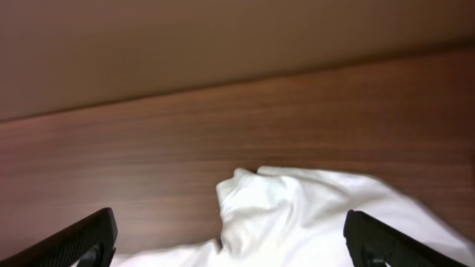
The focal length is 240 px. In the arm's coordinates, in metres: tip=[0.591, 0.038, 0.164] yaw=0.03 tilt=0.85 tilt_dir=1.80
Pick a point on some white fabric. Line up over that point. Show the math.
White fabric: pixel (286, 205)
Spot straight below the gripper: (270, 229)
Gap right in the image ≈ 0.017 m
Gap up in the image ≈ 0.023 m
Image right, in the arm's axes = (cos(yaw), sin(yaw)) = (cos(0.03), sin(0.03)) = (1.000, 0.030)
Image up, in the arm's axes = (-sin(yaw), cos(yaw)) = (-0.030, 1.000)
Move = gap right × image right + gap up × image up = 0.017 × (1.000, 0.030) + 0.023 × (-0.030, 1.000) = (0.016, 0.024) m
New position = tip + move = (0.591, 0.038) + (0.016, 0.024) = (0.607, 0.062) m
Distance to move = √(0.016² + 0.024²) = 0.029 m
Already lined up (within 0.02 m)? 0.029 ≥ 0.02, so no
